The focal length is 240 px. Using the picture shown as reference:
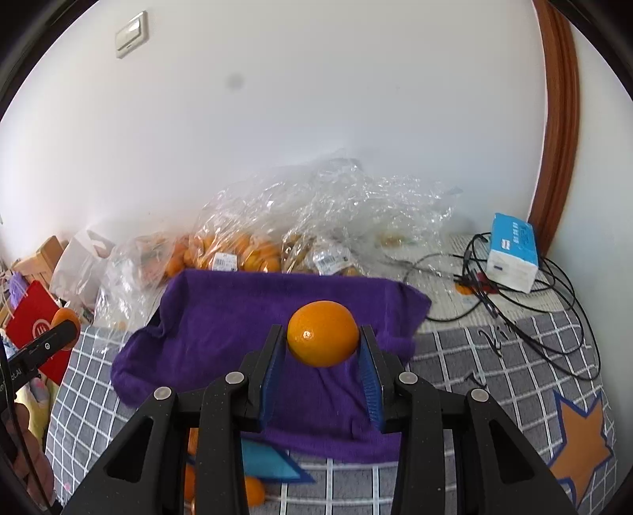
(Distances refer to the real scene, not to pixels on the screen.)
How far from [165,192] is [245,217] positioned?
216 mm

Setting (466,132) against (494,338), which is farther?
(466,132)

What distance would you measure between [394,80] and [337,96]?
9.6 cm

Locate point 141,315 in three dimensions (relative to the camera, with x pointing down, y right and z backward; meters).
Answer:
(0.076, -0.300, -0.318)

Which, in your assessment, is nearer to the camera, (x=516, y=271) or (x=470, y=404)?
(x=470, y=404)

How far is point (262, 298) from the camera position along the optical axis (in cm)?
34.0

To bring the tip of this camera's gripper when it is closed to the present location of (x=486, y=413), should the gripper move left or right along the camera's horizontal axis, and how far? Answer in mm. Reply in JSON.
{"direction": "right", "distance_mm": 49}

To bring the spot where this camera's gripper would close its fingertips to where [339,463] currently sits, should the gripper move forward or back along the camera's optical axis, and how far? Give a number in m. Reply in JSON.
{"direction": "forward", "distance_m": 0.046}

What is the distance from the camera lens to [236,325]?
31.0cm

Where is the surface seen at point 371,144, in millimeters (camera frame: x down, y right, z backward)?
(-203, 82, -355)

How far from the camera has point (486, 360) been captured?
22.5 cm

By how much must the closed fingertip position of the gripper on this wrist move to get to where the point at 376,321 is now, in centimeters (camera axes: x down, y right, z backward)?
(2.6, 6.5, -15.5)

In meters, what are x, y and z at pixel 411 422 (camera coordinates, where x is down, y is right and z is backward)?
(0.042, 0.025, -0.054)

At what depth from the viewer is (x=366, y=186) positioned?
0.343 metres

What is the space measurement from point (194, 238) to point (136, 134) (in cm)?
27.2

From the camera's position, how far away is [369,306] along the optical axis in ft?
0.979

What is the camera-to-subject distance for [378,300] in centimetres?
29.5

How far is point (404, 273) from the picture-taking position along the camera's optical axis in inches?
13.61

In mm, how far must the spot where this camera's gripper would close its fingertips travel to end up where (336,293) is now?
187

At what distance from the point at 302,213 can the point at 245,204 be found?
0.316 feet

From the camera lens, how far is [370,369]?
8.4 cm

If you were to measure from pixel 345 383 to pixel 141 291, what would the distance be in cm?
36.1

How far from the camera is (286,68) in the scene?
278 millimetres

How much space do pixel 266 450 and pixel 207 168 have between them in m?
0.448

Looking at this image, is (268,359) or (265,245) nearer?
(268,359)

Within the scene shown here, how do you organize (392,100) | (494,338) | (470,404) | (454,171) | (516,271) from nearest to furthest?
(470,404), (494,338), (516,271), (392,100), (454,171)

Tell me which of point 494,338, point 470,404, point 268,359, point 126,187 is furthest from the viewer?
point 126,187
